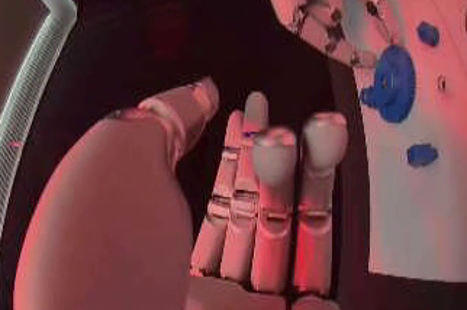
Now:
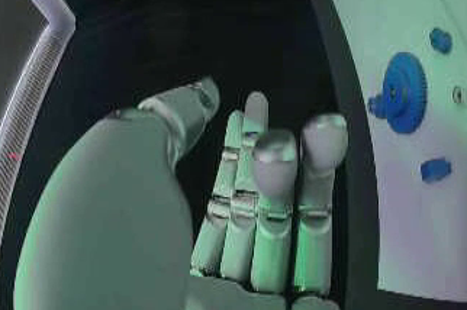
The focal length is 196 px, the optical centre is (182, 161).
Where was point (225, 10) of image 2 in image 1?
[226, 3]
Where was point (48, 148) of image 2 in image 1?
[49, 137]
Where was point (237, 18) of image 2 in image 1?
[238, 11]
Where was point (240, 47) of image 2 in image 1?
[240, 40]
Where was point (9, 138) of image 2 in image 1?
[10, 127]
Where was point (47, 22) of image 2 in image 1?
[48, 11]
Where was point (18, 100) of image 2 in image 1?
[19, 89]
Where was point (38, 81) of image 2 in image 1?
[39, 71]
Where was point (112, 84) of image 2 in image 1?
[113, 74]
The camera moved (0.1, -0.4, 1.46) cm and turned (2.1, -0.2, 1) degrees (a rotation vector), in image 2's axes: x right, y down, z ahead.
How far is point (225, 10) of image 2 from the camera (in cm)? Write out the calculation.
Same point in image 1: (226, 3)
Lens distortion: too large to triangulate
Depth by eye ≈ 83.8 cm
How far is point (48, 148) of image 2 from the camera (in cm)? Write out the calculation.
Same point in image 1: (49, 137)
Lens distortion: too large to triangulate
Depth by eye ≈ 99.4 cm
